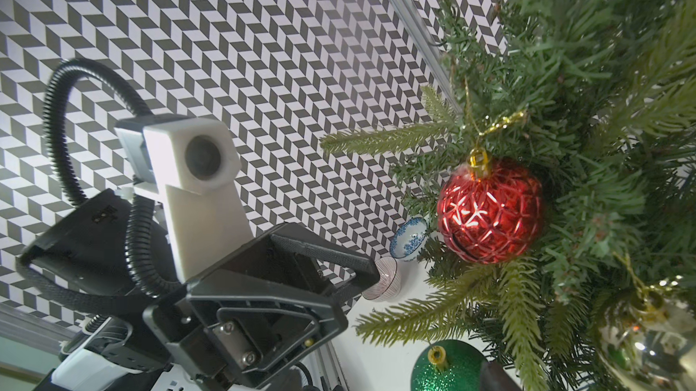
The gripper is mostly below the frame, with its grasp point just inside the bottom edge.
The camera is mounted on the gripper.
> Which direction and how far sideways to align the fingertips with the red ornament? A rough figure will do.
Probably 0.06 meters to the right.
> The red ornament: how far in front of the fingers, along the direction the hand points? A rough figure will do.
Estimated 0.06 meters.
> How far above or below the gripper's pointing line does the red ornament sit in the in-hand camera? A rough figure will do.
It's 0.04 meters up.
